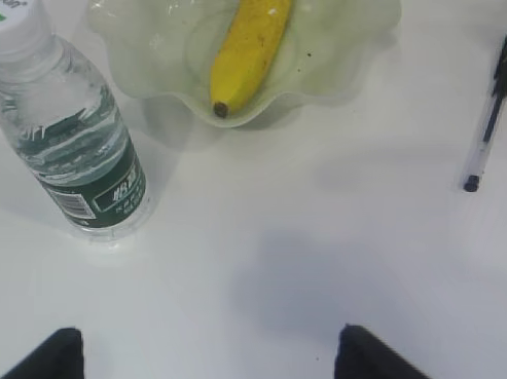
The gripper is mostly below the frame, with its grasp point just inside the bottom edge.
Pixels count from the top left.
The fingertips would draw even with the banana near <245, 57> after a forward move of 10.8 in.
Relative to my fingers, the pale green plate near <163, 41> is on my left.
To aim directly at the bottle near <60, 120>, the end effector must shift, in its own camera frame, up.
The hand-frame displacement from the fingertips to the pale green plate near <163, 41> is 1.4 in left, 2.7 in up and 13.4 in forward.
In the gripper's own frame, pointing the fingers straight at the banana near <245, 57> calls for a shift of 1.1 in right and 2.3 in up.
